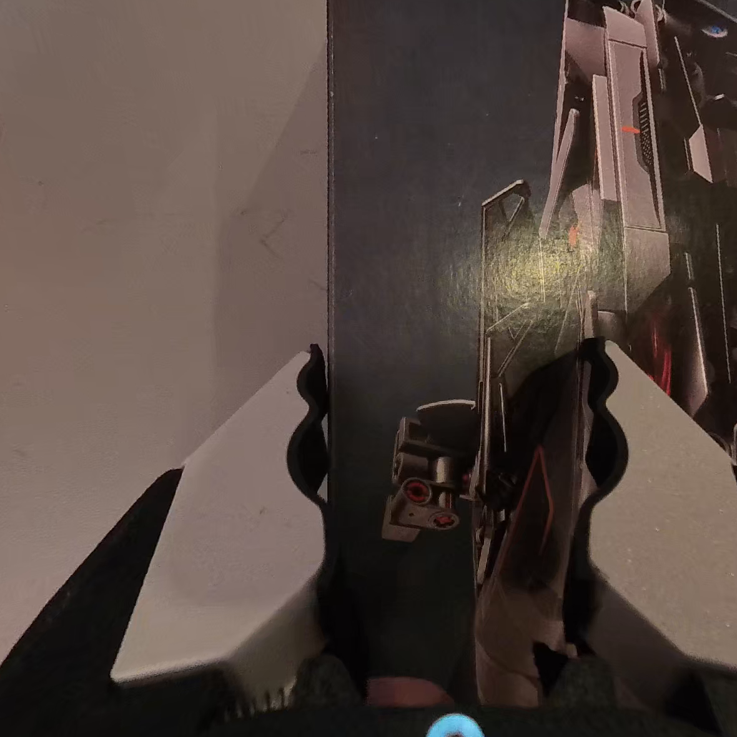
depth from camera for the lego box at (443, 124)
Answer:
Around 14 centimeters.
Who is nearer to the camera, pixel (644, 487) or the pale table at (87, 124)?
Answer:
Pixel (644, 487).
Q: distance between the pale table at (87, 124) and the lego box at (443, 124)?
Answer:
Around 14 centimeters.
What's the 3D distance pixel (375, 74) to pixel (398, 291)?
Answer:
Around 6 centimeters.
